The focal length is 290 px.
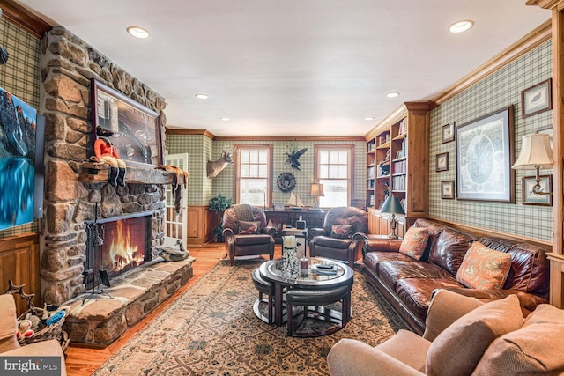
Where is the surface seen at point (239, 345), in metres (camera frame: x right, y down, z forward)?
(-0.36, 1.32, 2.39)

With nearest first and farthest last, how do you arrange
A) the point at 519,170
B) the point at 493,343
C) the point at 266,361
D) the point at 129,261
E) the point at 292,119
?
the point at 493,343
the point at 266,361
the point at 519,170
the point at 129,261
the point at 292,119

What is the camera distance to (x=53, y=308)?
90.0 inches

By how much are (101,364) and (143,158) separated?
86.7 inches

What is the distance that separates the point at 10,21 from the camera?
213 centimetres

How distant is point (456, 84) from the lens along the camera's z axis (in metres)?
3.47

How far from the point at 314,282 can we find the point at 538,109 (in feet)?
8.02

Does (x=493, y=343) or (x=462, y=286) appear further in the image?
(x=462, y=286)

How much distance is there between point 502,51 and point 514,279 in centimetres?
205

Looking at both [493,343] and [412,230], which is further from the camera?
[412,230]

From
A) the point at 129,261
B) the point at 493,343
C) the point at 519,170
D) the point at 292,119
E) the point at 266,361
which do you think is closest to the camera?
the point at 493,343

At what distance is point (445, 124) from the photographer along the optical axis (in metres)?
3.85

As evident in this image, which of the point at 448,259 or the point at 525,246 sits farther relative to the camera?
the point at 448,259

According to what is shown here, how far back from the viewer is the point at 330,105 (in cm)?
436

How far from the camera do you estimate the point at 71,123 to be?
2.51m

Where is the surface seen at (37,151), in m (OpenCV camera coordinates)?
(-1.88, -0.28, 2.19)

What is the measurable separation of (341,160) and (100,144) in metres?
5.33

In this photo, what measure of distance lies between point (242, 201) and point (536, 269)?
5.75 m

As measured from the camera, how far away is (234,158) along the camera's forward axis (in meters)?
7.04

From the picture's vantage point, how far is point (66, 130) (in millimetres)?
2459

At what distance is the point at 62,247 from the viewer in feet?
7.86

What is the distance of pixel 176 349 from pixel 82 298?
99cm

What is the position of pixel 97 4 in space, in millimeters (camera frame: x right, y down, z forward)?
(-1318, -1308, 2037)
